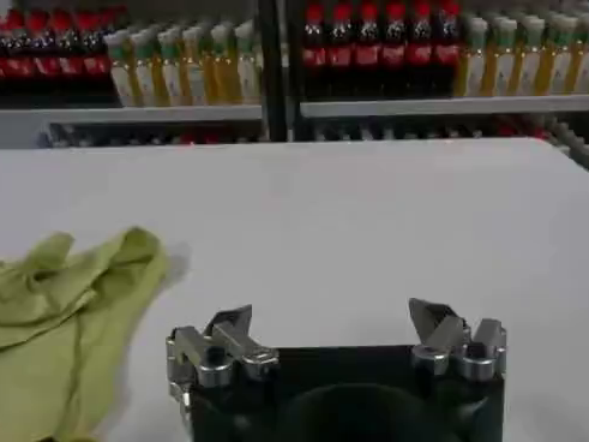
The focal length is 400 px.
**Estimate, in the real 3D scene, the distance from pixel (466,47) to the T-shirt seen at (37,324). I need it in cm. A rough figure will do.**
~111 centimetres.

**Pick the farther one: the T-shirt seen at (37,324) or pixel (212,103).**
Pixel (212,103).

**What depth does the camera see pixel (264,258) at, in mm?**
~399 millimetres.

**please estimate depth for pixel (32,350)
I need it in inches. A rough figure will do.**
~12 inches.

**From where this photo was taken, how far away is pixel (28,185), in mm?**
~590 millimetres.

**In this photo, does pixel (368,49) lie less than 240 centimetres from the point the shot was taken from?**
Yes.

